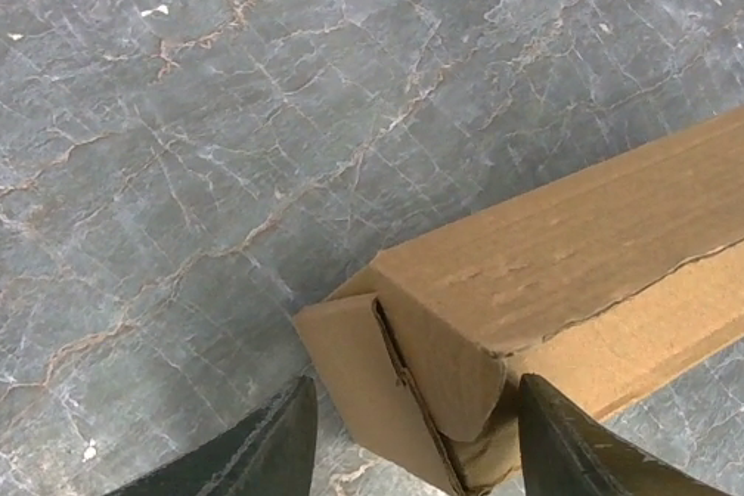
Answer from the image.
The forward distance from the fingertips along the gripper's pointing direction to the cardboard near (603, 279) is 1.3 cm.
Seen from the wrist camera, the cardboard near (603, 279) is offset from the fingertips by 4.1 cm to the right.
